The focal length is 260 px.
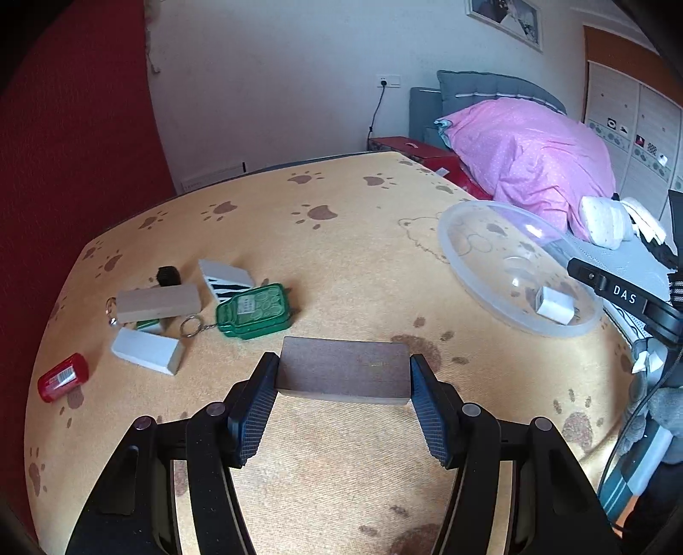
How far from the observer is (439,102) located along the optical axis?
128.3 cm

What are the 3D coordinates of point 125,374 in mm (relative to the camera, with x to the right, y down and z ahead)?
(-211, 82, 181)

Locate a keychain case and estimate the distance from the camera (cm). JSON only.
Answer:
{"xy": [255, 312], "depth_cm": 21.1}

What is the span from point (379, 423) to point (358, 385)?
7.8 centimetres

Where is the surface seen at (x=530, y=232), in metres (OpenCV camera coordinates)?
(0.280, -0.085, 0.311)

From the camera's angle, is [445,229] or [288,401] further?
[445,229]

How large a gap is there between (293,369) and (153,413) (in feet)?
0.52

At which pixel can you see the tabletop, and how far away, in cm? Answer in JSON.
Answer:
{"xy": [342, 239], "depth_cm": 30.8}

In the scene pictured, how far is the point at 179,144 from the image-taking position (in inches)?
44.09

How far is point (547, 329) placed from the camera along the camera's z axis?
0.555 ft

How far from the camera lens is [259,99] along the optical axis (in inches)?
44.77

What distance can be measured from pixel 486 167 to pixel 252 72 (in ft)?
4.43

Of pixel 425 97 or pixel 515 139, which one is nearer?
pixel 515 139

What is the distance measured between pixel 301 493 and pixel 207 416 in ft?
0.36

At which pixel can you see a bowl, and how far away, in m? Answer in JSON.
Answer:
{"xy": [470, 273], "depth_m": 0.213}

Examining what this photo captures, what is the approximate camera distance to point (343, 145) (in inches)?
57.98

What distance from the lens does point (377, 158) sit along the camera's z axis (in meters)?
0.53

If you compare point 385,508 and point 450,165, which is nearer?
point 385,508

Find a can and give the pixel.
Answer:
(63, 377)

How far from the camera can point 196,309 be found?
23.0 centimetres

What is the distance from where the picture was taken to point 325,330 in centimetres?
21.9
